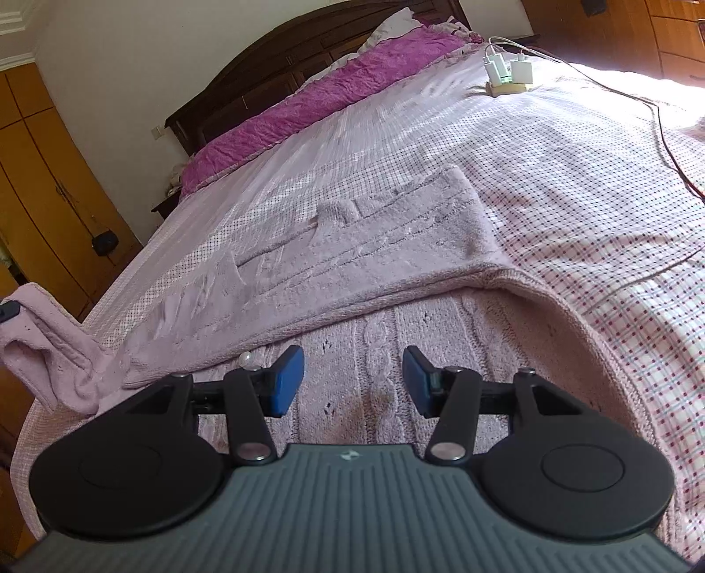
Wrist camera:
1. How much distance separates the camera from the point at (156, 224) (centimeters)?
239.4
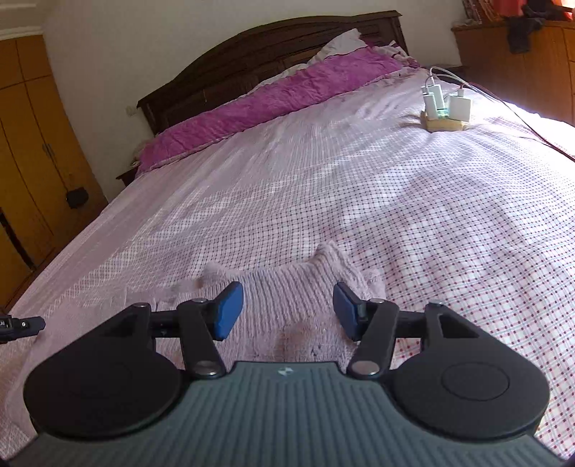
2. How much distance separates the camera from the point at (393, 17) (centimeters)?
142.5
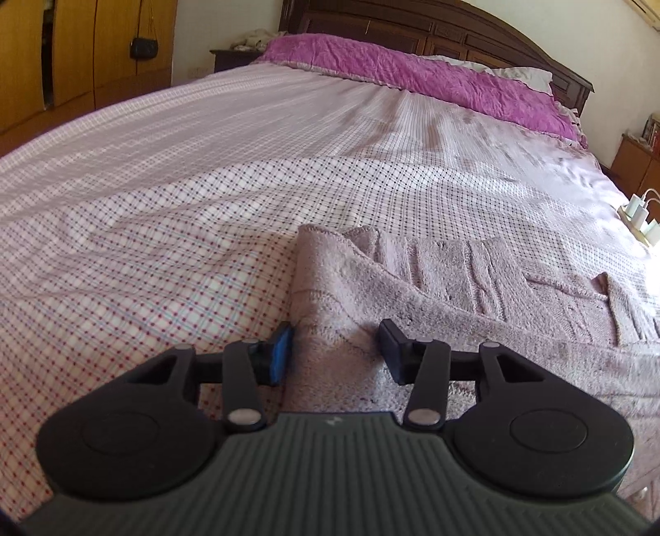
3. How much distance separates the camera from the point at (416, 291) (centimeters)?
18.2
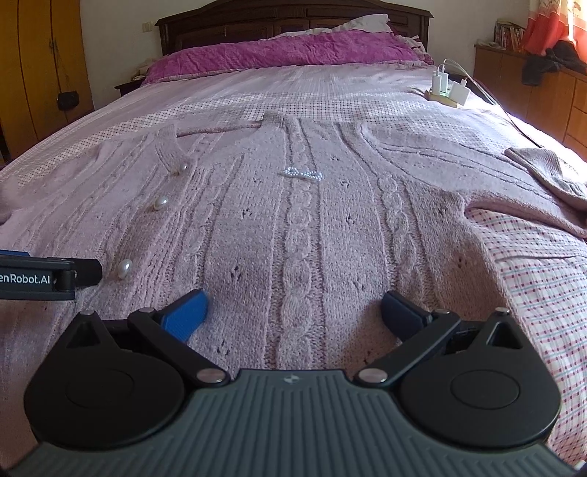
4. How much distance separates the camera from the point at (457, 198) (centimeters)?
19.9
